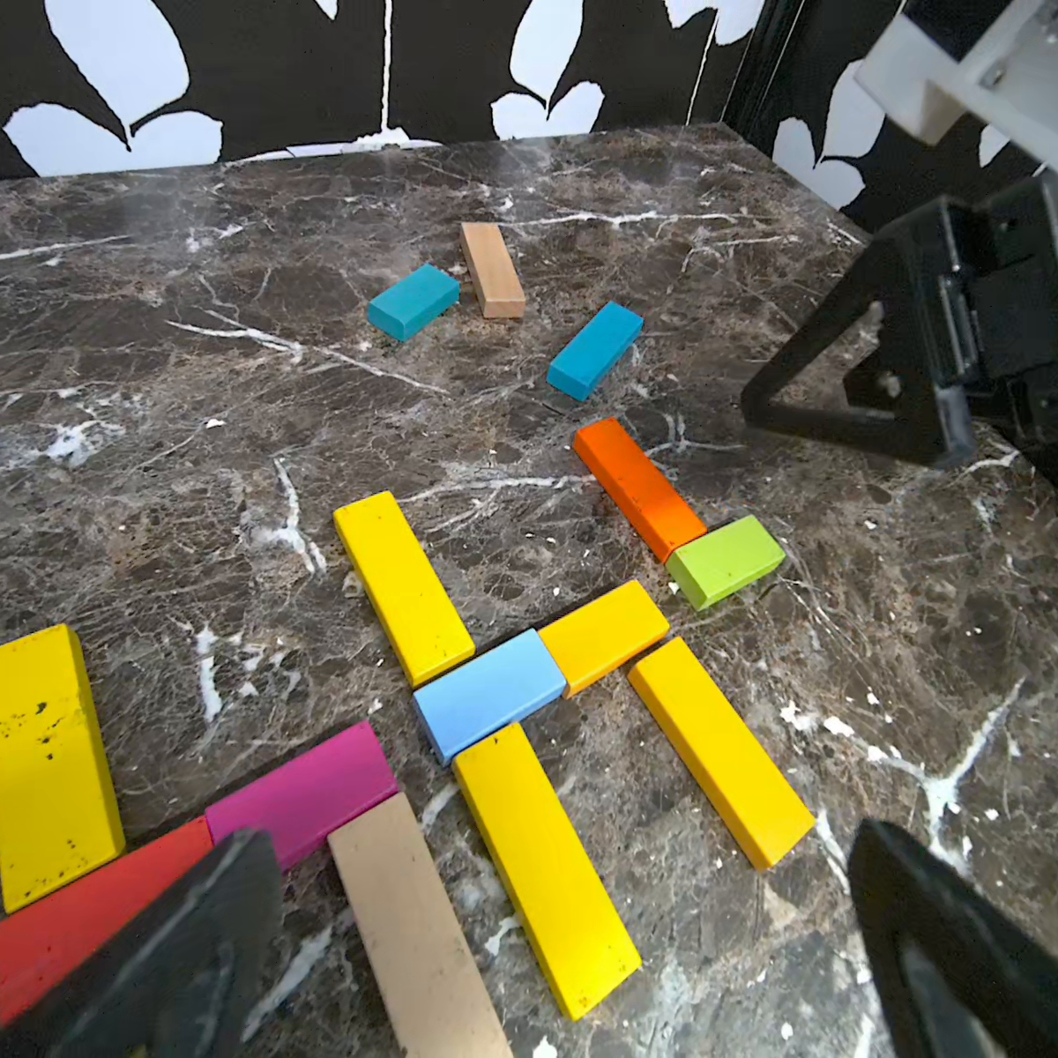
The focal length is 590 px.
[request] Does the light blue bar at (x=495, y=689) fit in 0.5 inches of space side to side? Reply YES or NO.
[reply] NO
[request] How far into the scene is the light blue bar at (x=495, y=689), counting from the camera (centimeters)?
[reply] 25.2 centimeters
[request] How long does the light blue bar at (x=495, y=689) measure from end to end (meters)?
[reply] 0.060 meters
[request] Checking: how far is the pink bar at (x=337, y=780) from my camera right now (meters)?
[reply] 0.220 meters
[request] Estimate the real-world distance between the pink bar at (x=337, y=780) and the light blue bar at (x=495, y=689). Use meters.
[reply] 0.068 meters
